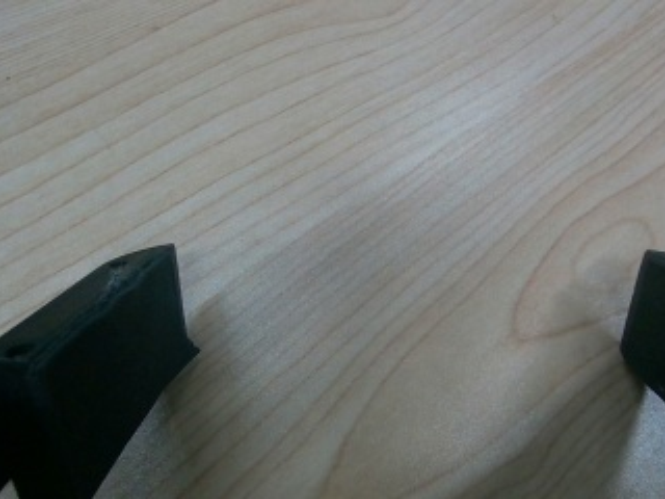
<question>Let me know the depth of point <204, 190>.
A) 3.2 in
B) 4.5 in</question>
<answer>B) 4.5 in</answer>
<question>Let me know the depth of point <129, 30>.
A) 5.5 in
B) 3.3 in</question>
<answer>A) 5.5 in</answer>
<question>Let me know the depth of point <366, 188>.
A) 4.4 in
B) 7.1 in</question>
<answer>A) 4.4 in</answer>
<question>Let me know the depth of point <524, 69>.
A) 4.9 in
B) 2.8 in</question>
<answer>A) 4.9 in</answer>
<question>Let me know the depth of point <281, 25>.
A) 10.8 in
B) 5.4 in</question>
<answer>B) 5.4 in</answer>
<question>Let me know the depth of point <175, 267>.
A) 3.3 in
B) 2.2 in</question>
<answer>A) 3.3 in</answer>
